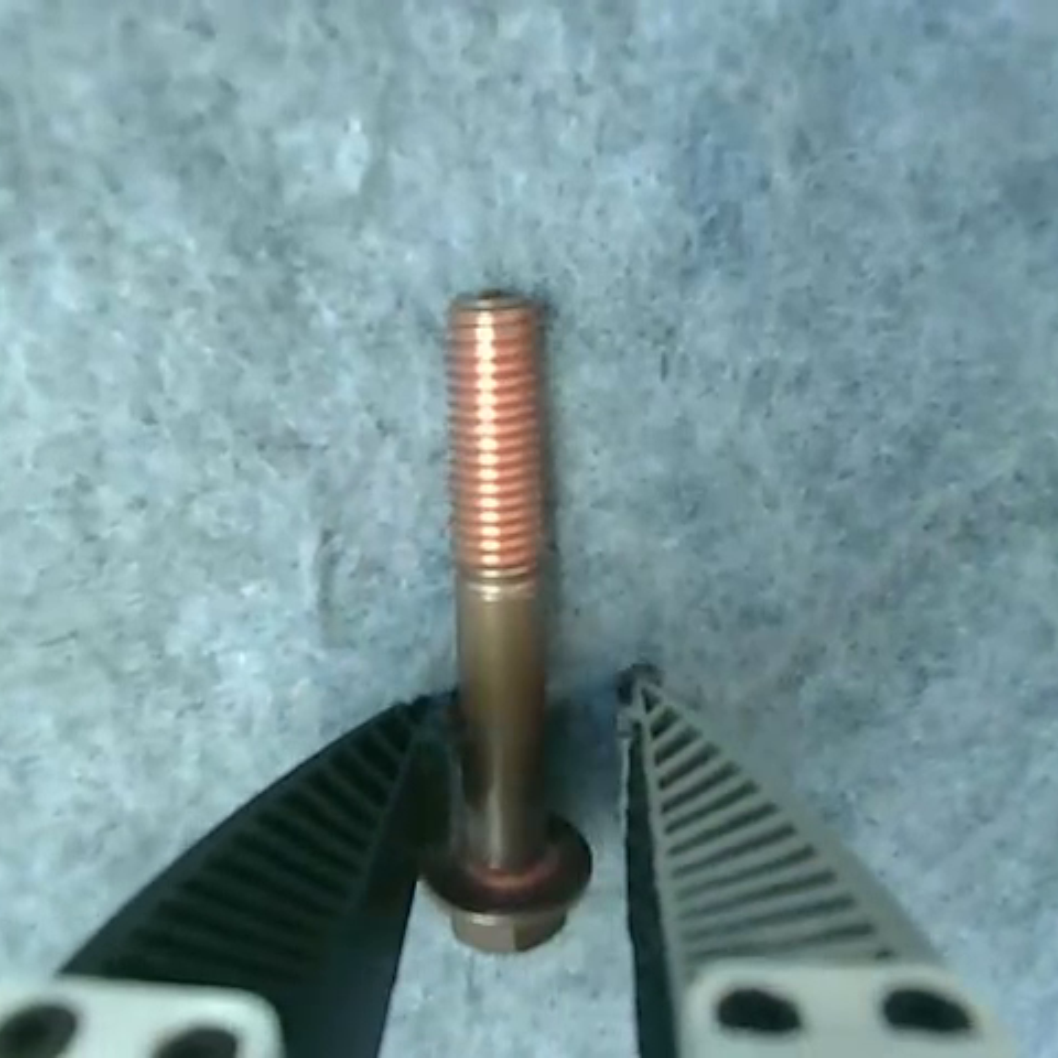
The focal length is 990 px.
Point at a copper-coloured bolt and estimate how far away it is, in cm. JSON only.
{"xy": [512, 876], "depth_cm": 11.5}
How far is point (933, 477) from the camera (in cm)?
11.8
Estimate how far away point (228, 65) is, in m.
0.086
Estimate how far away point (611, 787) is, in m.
0.131
